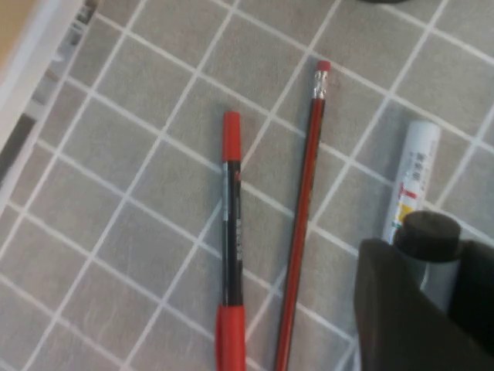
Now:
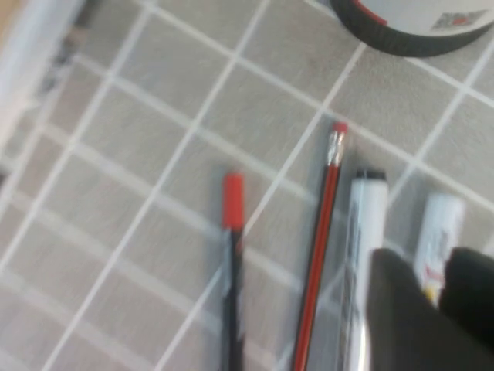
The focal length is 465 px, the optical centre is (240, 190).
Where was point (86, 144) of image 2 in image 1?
[102, 94]
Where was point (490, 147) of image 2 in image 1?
[455, 78]
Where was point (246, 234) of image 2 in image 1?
[244, 166]
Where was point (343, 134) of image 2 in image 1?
[326, 72]
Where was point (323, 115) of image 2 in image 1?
[309, 57]
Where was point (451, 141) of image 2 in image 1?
[421, 75]
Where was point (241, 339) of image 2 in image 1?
[241, 256]
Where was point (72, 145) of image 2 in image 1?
[90, 95]
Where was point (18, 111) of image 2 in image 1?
[43, 65]
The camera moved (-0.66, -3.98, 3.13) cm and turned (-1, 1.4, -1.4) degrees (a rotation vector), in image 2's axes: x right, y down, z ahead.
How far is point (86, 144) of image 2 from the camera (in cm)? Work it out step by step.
Match in image 1: (102, 94)
Lens distortion: small
Without the rotation = (102, 94) rotated by (1, -1.4, 1.4) degrees = (92, 81)
Shift in y = 81 − 144 = -63 px
Pixels from centre = 81 − 190 = -109 px
Depth = (focal length × move down − pixels from centre × move ahead) ÷ shift = (465 × (-3.98) − (-109) × 3.13) ÷ (-63) = (-1850.7 − (-341.17)) ÷ (-63) = -1509.53 ÷ (-63) = 24.0 cm
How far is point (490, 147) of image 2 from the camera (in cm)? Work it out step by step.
Match in image 1: (455, 78)
Lens distortion: small
Without the rotation = (455, 78) rotated by (1, -1.4, 1.4) degrees = (445, 76)
Shift in y = 76 − 147 = -71 px
Pixels from centre = 76 − 190 = -114 px
Depth = (focal length × move down − pixels from centre × move ahead) ÷ shift = (465 × (-3.98) − (-114) × 3.13) ÷ (-71) = (-1850.7 − (-356.82)) ÷ (-71) = -1493.88 ÷ (-71) = 21.0 cm
